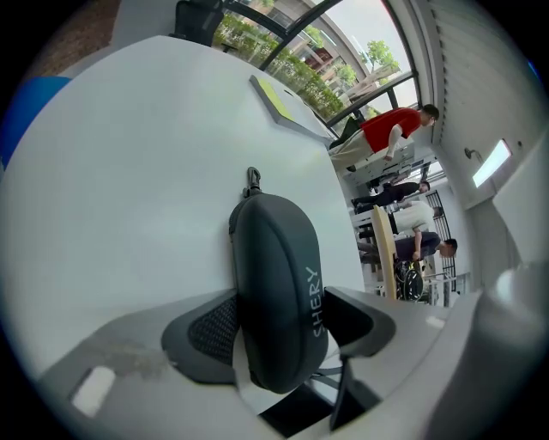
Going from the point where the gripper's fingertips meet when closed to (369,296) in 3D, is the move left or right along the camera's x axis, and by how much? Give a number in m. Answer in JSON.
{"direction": "right", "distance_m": 0.057}

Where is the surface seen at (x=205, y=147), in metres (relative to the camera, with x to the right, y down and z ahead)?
(-0.080, -0.083, 0.120)

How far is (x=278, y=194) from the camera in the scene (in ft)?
0.559

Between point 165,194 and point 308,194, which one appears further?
point 308,194

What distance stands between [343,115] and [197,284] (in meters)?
3.027

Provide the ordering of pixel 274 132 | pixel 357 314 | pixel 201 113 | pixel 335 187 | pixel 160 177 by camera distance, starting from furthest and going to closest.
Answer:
pixel 335 187 → pixel 274 132 → pixel 201 113 → pixel 160 177 → pixel 357 314

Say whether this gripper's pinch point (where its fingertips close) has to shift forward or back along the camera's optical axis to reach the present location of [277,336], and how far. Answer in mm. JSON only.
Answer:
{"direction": "back", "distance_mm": 28}

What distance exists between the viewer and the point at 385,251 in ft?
2.253

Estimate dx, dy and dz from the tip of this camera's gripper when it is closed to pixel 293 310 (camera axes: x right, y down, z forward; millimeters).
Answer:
(4, 13, -23)

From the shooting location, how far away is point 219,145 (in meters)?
0.131

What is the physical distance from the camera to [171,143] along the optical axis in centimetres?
9.5

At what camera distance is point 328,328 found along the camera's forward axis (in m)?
0.091

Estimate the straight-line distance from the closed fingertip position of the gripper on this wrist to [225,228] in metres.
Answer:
0.075

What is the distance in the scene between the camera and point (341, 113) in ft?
6.081

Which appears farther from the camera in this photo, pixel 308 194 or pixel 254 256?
pixel 308 194

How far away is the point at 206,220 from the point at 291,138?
0.233 metres

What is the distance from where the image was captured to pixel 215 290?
94mm

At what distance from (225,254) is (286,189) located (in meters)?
0.124

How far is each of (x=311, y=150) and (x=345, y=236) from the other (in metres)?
0.214

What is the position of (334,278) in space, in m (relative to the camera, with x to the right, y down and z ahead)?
(0.099, 0.097, 0.205)

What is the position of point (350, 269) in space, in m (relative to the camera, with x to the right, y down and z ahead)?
(0.155, 0.099, 0.248)

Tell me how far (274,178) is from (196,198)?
107 millimetres

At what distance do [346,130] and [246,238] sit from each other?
88.72 inches

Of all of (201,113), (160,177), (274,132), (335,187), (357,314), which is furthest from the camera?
(335,187)

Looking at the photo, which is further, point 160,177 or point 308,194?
point 308,194

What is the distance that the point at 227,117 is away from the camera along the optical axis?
0.150 meters

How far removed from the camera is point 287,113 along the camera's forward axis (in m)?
0.230
